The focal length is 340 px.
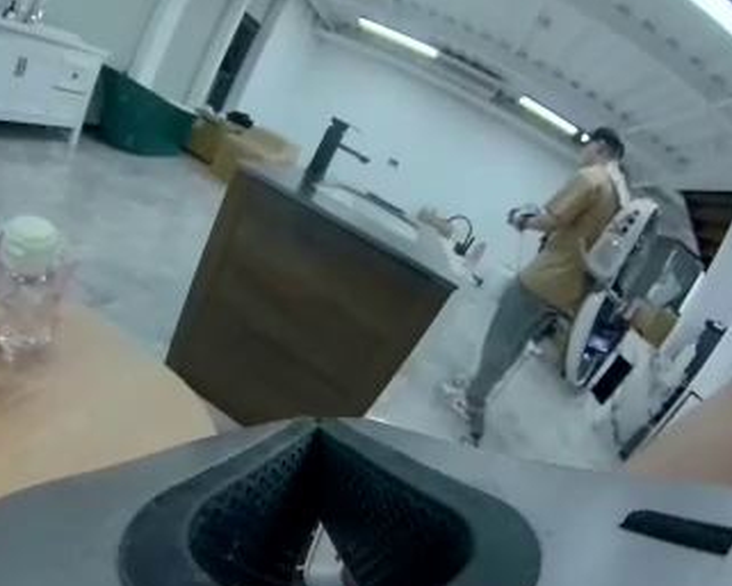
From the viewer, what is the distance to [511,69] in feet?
11.422

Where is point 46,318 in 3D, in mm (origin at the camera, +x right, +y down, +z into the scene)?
(-411, 46, 339)

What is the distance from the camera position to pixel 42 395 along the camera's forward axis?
1.016 feet

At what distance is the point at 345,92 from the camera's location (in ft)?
14.187

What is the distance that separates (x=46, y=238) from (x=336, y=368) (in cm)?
53.8

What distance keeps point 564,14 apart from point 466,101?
6.388ft

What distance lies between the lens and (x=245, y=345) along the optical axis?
0.701 meters

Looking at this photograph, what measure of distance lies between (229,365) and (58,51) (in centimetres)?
249.6

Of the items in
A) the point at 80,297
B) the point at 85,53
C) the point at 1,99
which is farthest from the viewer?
the point at 85,53

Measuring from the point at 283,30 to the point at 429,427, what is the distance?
5.016m

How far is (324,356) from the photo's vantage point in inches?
26.73

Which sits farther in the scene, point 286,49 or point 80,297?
point 286,49

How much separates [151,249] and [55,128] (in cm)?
193.2

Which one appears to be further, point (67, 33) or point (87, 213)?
point (67, 33)

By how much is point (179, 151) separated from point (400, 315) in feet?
11.597

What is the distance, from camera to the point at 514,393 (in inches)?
102.26

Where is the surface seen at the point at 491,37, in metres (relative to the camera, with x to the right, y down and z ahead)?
(1.565, -2.887, 3.338)

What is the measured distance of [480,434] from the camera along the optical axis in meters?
1.834

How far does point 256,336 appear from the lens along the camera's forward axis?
69.0 cm

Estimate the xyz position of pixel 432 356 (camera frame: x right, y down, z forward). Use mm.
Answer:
(456, 440, 2398)

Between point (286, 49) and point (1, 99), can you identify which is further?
point (286, 49)

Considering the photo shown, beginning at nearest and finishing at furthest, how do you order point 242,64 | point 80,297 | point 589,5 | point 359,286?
1. point 359,286
2. point 80,297
3. point 589,5
4. point 242,64

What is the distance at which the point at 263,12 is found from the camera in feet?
11.817
